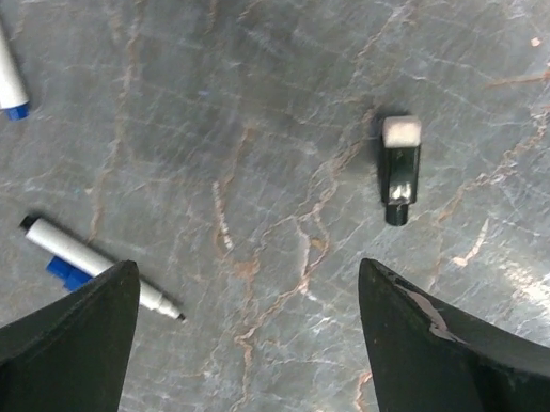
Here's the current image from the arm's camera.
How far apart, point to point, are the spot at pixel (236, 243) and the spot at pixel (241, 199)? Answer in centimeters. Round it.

Just about 2 centimeters.

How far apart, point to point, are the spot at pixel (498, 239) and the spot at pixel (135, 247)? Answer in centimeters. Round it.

Just about 15 centimeters.

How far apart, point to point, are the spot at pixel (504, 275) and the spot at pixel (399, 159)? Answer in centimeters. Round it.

Just about 8 centimeters.

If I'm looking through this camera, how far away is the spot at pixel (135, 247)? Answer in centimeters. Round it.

Its depth is about 21 centimeters.

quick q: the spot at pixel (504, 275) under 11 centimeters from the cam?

no

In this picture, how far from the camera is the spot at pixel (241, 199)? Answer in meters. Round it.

It's 0.19 meters away.

